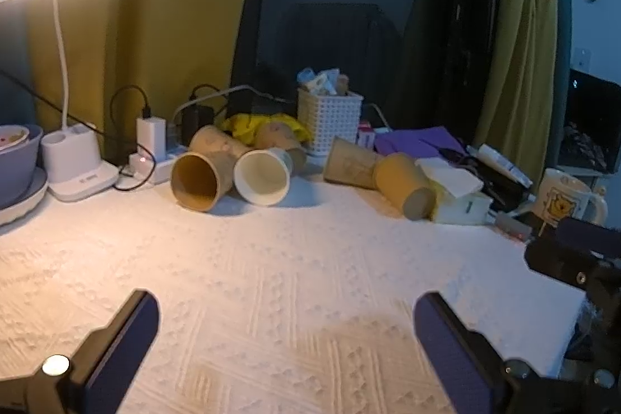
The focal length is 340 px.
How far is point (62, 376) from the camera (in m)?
0.063
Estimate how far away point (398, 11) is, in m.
0.899
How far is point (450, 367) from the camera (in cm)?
8.2
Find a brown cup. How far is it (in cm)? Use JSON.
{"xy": [399, 178], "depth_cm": 43.4}
